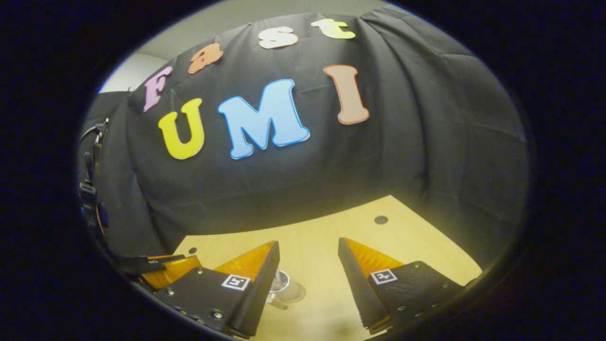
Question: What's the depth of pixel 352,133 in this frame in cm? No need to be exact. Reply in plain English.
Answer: Pixel 352,133 sits about 56 centimetres away.

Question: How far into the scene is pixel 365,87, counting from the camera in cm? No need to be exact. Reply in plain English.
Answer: Depth: 48 centimetres.

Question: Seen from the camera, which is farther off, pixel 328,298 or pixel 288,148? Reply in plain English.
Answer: The farther one is pixel 288,148.

